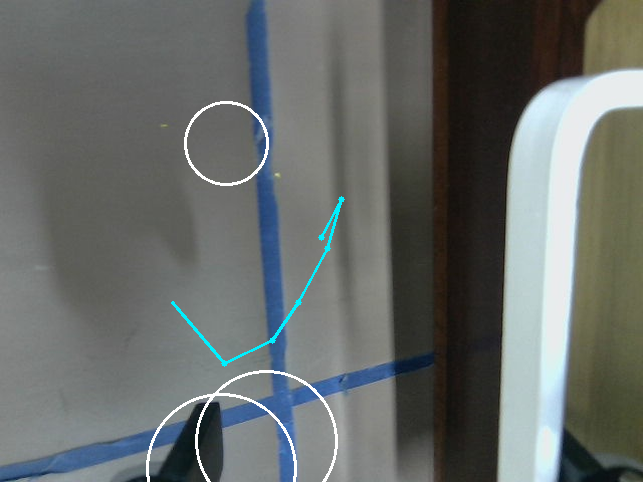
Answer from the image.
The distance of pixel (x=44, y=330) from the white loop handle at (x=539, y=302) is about 194 mm.
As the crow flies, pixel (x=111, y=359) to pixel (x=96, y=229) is 60 mm.
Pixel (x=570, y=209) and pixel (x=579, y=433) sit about 107 mm from each other.
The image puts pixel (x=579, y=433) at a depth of 193 mm.
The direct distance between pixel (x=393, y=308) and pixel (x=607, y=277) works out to 119 mm.
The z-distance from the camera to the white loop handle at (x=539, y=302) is 144 mm.
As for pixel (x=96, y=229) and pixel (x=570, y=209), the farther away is pixel (x=96, y=229).
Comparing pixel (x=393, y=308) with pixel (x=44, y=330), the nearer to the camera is pixel (x=44, y=330).
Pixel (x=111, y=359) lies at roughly 211 mm from the camera.
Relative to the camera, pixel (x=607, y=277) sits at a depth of 181 mm.
